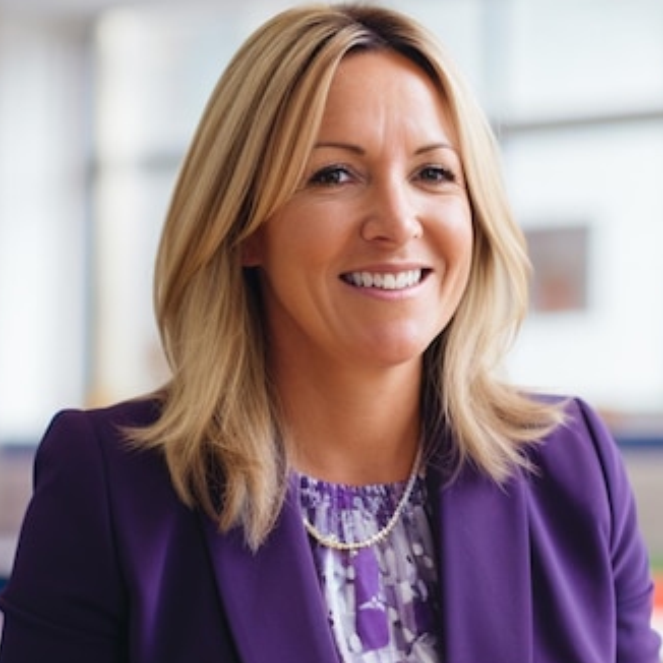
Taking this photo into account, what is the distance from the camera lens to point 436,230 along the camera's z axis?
1950mm

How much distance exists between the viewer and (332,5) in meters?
2.05

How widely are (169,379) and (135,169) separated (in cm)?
823

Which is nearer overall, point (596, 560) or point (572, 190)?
point (596, 560)

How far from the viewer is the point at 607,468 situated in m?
2.01

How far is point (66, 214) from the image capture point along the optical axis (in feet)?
33.8

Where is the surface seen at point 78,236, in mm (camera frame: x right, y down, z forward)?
(-1303, -486, 10325)

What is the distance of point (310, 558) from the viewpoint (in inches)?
72.8

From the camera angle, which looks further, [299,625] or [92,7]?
[92,7]

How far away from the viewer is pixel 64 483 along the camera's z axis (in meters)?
1.83

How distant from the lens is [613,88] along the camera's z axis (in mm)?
8962

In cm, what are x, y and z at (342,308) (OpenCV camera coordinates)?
(1, -2, 193)

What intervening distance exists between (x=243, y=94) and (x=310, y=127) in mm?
86

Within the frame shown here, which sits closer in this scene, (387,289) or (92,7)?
(387,289)

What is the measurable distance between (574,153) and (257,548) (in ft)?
24.1

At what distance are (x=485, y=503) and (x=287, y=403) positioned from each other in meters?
0.23

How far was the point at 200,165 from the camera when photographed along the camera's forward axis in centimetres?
198

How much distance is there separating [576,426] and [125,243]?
27.4ft

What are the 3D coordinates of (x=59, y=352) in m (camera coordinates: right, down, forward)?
(-1.40, 0.11, 10.34)

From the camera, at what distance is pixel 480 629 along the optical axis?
184cm

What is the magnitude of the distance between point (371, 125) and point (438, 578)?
1.46 ft
